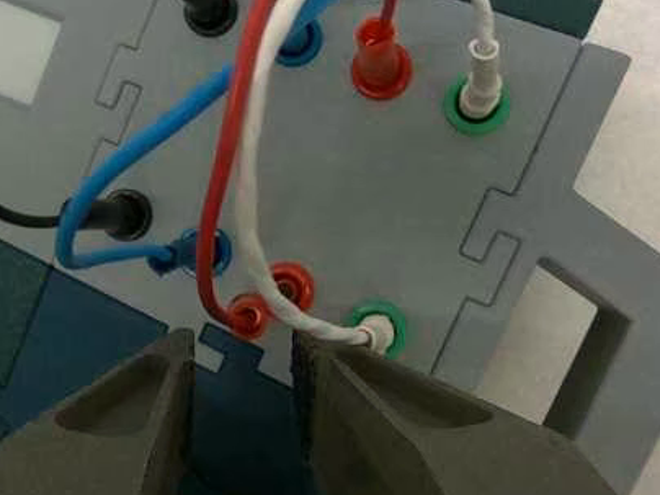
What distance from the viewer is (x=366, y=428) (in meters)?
0.098

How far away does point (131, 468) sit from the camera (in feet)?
0.250

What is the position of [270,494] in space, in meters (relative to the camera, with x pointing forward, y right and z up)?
(0.173, -0.015, -0.061)

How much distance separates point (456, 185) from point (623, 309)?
0.142ft

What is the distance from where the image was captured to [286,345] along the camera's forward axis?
0.171 m

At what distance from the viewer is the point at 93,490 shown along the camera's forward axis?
0.234 feet

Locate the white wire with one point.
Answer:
[255,82]

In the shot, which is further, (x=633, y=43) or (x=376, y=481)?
(x=633, y=43)

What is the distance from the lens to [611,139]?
246 mm

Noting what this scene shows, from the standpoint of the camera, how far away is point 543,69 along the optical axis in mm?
163

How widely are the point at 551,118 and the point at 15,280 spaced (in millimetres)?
140

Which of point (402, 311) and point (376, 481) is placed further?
point (402, 311)

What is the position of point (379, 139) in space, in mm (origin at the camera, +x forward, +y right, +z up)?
(168, 11, 26)

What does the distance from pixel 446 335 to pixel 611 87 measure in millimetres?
65

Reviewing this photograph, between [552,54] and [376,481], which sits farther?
[552,54]

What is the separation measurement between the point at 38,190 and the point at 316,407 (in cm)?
10.4

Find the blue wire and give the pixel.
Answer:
(146, 146)

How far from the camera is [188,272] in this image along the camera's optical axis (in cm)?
17.1

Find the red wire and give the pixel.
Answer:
(231, 133)

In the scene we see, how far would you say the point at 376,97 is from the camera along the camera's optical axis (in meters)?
0.166
